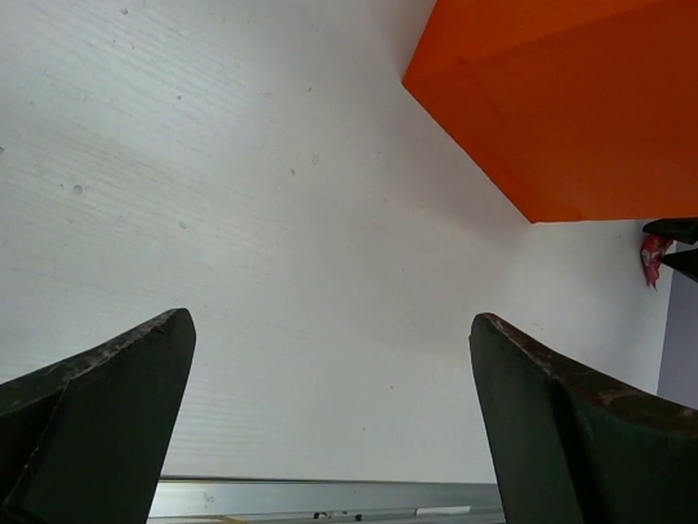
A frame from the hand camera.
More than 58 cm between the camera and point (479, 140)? no
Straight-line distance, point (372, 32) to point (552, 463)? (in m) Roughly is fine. 0.33 m
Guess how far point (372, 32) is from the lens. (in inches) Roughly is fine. 14 in
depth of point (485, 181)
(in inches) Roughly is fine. 18 in
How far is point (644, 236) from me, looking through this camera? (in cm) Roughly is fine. 67 cm
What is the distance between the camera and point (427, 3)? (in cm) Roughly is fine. 39 cm
